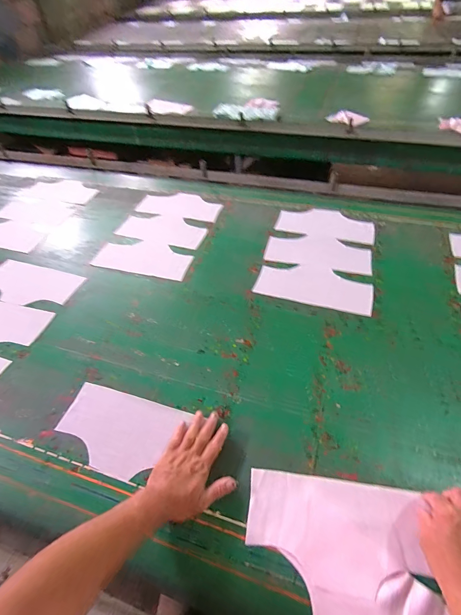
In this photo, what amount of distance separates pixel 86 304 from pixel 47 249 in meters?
0.366

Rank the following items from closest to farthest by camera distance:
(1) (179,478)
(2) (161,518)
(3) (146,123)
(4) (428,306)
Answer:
(2) (161,518) → (1) (179,478) → (4) (428,306) → (3) (146,123)

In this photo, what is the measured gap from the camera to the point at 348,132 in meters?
1.620

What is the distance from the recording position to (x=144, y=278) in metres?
0.949

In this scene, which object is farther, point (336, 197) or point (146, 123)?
point (146, 123)

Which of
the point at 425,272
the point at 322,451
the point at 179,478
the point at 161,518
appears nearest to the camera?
the point at 161,518

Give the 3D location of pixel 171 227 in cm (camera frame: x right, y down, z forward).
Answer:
(-21.1, -28.6, 113.5)

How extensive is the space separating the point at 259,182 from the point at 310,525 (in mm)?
1224

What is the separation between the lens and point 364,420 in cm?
63.4

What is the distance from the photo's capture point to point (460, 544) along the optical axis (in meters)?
0.424

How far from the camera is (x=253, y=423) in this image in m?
0.641

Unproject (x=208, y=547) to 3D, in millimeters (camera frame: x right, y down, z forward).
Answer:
(-35, 389, 513)

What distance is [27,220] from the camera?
4.447ft

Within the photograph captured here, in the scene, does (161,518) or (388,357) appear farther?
(388,357)

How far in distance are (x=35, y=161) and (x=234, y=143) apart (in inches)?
48.69

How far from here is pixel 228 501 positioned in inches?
21.95

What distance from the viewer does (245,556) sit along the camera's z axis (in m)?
0.507

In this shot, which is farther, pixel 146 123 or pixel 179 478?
pixel 146 123

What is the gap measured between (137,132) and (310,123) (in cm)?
106.9

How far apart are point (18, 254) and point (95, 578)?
3.718 ft

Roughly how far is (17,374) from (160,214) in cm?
73.8

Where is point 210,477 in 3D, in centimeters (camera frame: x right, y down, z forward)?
(-3.5, 30.5, 57.1)

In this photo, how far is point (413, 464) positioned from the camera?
582mm
